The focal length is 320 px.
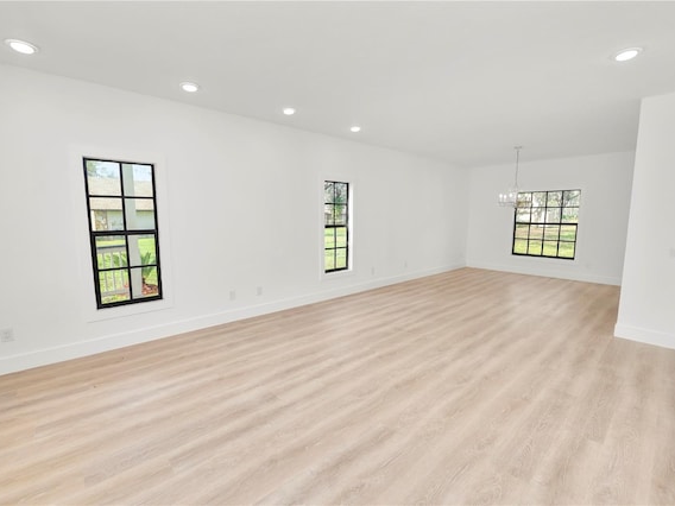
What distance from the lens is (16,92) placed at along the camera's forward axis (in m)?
2.69

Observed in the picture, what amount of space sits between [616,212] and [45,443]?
353 inches

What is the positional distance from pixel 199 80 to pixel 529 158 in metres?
6.87

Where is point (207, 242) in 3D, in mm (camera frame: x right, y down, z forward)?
(-1591, -123, 3889)

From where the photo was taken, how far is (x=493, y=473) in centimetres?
178

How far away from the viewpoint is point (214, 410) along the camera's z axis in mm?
2313

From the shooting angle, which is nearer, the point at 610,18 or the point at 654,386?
the point at 610,18

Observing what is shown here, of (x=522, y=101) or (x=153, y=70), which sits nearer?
(x=153, y=70)

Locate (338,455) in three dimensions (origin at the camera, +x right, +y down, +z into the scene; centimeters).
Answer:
(0, 119, 189)

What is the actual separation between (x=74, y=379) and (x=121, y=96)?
2.70 metres

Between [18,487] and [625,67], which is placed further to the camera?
[625,67]

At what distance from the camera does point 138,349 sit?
130 inches

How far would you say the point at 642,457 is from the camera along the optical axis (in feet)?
6.29

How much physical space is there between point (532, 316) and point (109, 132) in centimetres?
559

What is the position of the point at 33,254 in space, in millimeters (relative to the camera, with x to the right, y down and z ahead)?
(-2736, 16, 2841)

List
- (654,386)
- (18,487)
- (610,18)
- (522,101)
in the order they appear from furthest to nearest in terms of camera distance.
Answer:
1. (522,101)
2. (654,386)
3. (610,18)
4. (18,487)

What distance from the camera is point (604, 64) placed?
2680mm

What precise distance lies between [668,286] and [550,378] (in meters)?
1.87

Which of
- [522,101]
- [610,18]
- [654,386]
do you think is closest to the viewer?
[610,18]

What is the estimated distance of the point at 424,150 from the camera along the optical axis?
629cm

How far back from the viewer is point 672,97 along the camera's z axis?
3.30 m

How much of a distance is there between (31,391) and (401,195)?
594 centimetres

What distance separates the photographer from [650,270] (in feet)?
11.5
